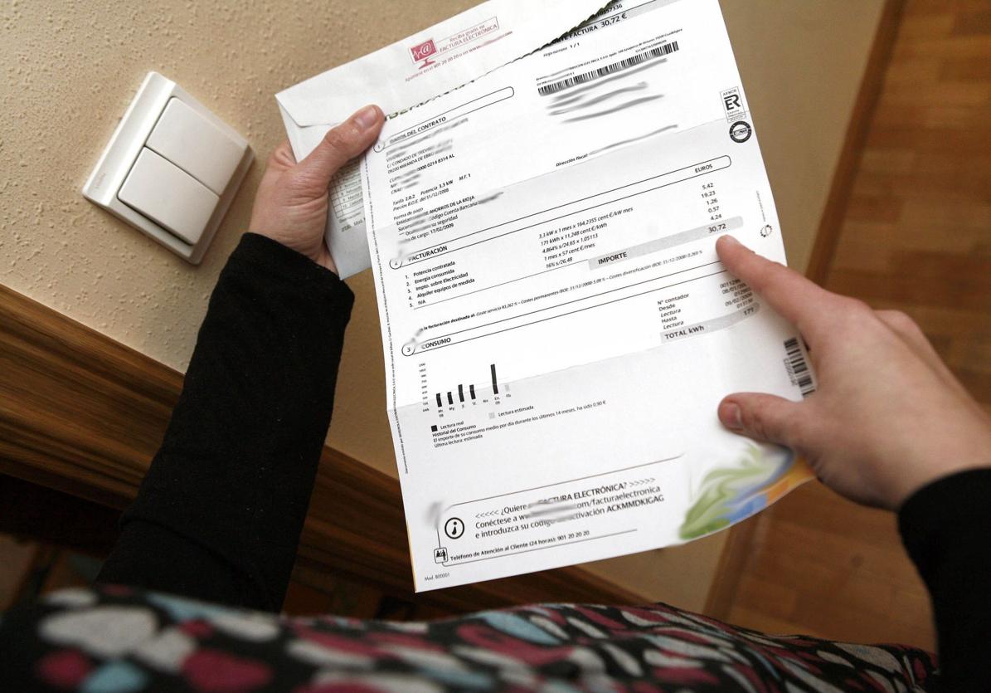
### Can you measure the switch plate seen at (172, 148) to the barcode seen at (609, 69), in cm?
Roughly 25.3 cm.

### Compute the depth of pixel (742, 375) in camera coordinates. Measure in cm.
Roughly 46.8 cm.

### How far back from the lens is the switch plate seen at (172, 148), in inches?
Roughly 21.1 in.

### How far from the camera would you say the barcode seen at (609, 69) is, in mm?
Roughly 500 mm.

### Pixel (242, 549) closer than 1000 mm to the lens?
Yes.

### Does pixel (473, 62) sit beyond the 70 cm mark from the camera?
No.

